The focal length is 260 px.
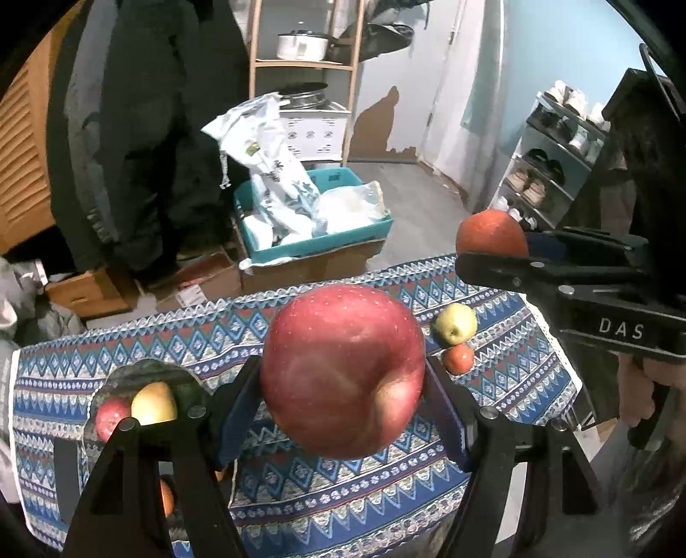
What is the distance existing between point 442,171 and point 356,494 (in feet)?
6.357

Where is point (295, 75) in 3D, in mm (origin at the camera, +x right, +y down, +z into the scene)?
(-163, -759, 698)

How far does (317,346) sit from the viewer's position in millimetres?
79

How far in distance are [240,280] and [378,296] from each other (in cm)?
69.8

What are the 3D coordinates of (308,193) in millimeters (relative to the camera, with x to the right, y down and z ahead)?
(-80, -232, 607)

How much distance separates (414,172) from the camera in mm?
1671

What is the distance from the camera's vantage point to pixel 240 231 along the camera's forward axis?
55.4cm

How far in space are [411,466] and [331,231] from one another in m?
0.487

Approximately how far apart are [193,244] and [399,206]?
3.388 feet

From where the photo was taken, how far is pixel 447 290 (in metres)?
0.481

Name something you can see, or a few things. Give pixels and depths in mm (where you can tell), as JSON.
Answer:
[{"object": "small tomato-looking red fruit", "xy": [459, 359], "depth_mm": 360}, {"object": "big red apple", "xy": [343, 369], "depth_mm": 77}, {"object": "small red apple", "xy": [109, 419]}, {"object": "dark plate", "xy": [142, 374], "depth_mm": 259}, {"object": "yellow fruit", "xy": [154, 404], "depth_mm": 230}, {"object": "yellow-green apple", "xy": [455, 322], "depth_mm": 377}]

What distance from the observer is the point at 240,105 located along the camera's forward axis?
0.399 metres

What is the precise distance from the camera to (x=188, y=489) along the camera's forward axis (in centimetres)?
4.0

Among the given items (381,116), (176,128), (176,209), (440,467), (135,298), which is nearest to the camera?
(440,467)

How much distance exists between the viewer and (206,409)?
2.77 inches

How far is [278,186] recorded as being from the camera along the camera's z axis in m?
0.513

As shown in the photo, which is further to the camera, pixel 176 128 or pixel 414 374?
pixel 176 128

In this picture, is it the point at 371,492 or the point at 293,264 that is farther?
the point at 293,264
